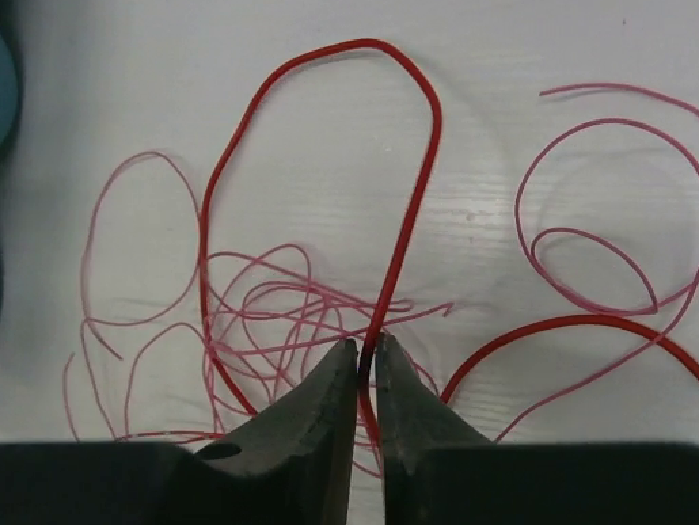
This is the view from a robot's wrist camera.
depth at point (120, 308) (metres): 0.282
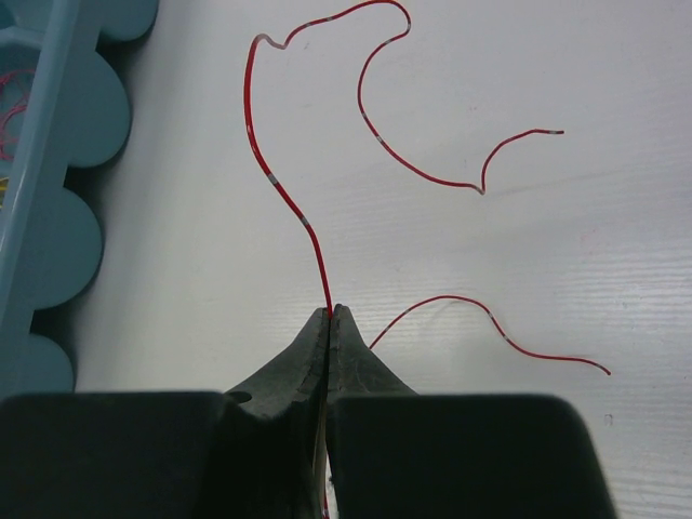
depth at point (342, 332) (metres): 0.115
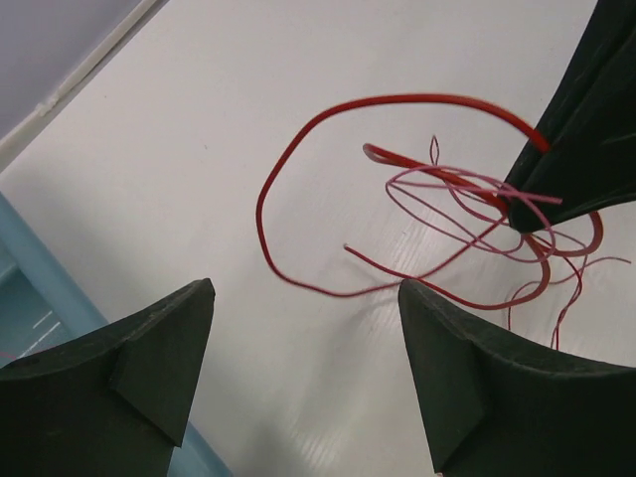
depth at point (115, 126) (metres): 0.420
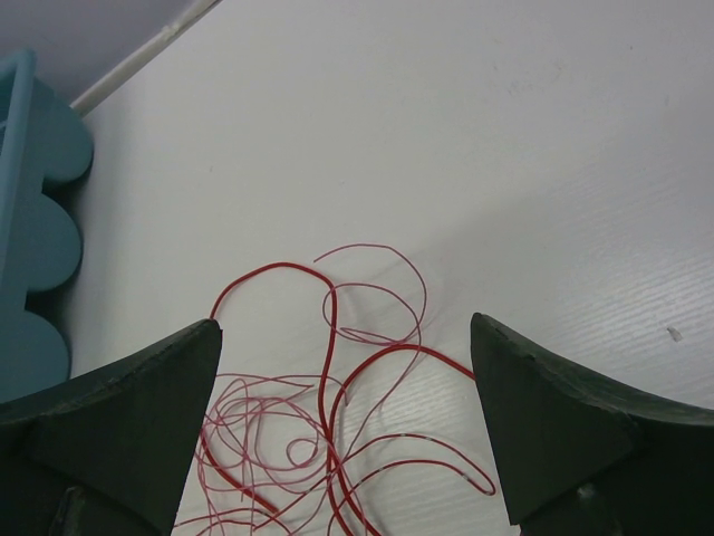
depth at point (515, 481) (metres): 0.107
